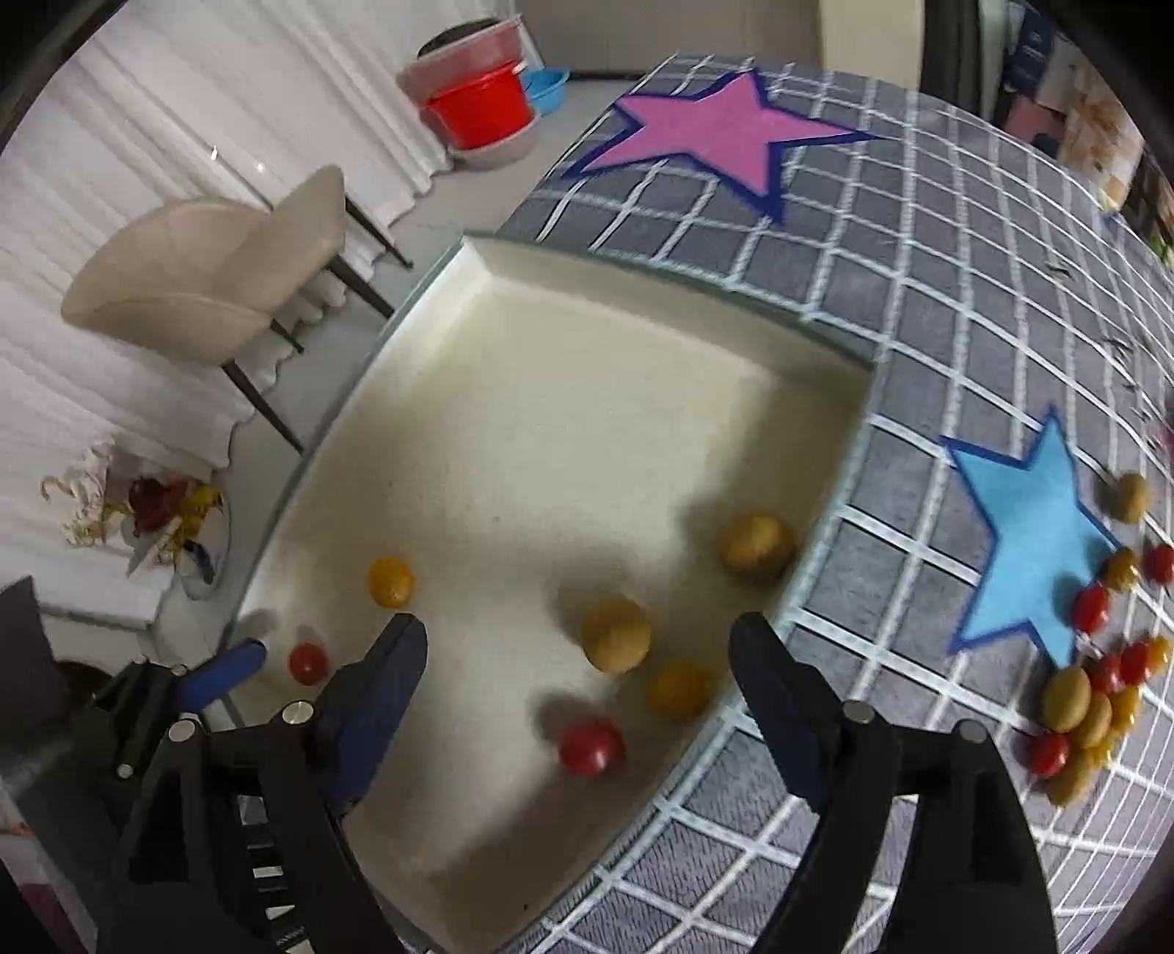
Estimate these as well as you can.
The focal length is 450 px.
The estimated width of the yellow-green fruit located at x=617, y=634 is 2 centimetres.
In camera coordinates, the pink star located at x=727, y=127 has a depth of 23 centimetres.
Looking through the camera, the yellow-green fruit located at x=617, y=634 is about 14 centimetres away.
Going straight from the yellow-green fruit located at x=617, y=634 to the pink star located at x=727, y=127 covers 33 centimetres.
